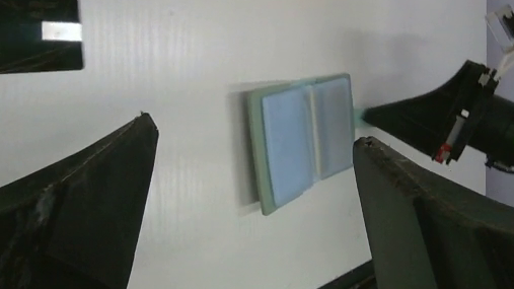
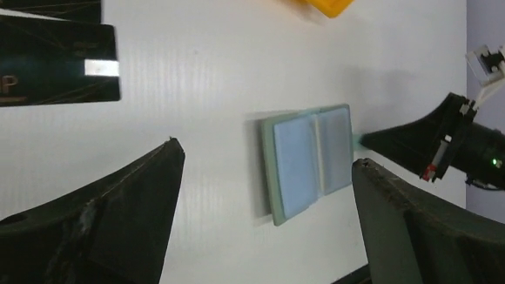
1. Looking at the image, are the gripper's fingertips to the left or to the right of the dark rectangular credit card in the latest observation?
right
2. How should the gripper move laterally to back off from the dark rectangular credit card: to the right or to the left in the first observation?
right
